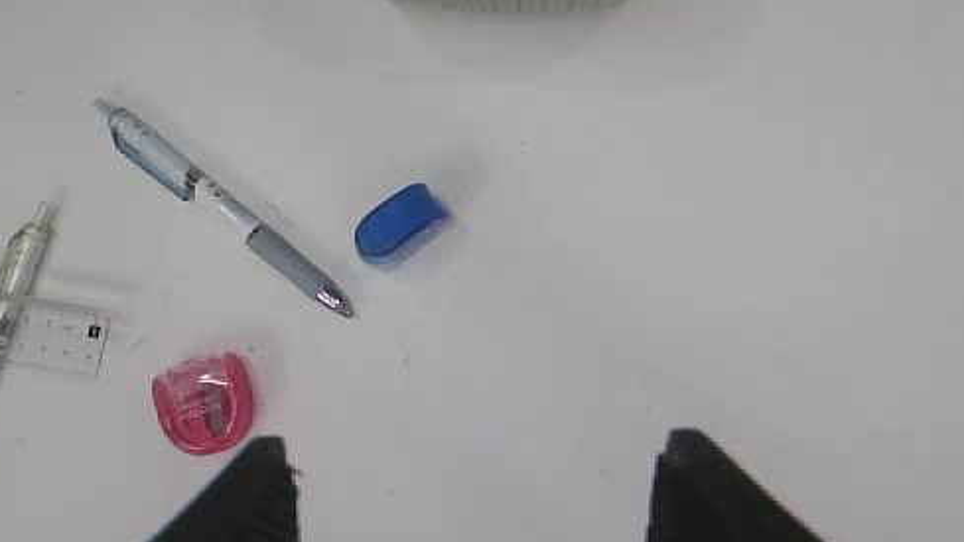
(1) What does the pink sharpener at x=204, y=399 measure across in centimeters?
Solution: 3.9
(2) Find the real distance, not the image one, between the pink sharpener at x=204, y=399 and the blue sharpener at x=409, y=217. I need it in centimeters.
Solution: 11.6
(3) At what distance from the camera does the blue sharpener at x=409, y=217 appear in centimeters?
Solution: 39.0
